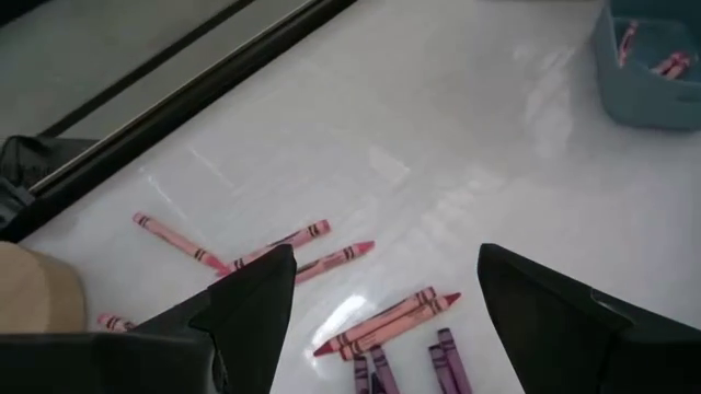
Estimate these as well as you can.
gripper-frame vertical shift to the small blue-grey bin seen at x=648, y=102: 3.2 cm up
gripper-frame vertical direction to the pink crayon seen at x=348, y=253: down
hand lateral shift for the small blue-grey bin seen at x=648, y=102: 23.6 cm right
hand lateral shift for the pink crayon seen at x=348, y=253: 1.4 cm left
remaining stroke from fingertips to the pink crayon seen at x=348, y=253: 15.0 cm
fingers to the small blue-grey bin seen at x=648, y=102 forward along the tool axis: 20.7 cm
